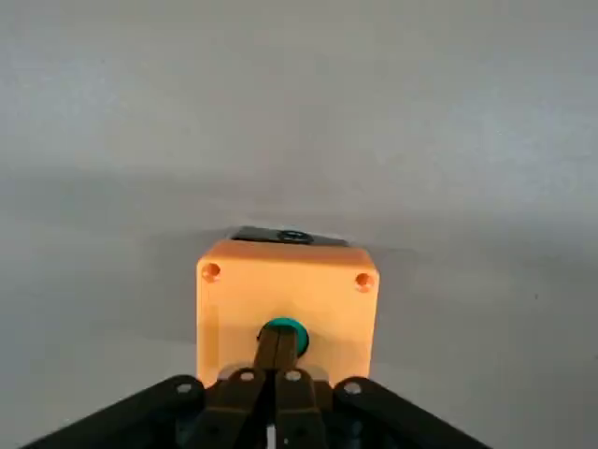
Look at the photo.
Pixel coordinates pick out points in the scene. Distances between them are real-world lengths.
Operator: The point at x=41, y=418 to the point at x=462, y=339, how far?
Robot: 0.294 meters
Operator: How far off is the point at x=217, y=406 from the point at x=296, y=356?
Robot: 0.038 meters
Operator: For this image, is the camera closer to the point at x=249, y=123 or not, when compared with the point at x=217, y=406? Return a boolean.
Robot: False
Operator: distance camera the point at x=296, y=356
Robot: 0.123 meters
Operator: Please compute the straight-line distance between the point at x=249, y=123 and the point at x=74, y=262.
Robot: 0.144 meters
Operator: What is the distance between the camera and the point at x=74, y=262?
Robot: 0.232 meters
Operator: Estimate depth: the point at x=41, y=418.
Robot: 0.251 meters
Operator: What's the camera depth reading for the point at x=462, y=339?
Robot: 0.238 meters
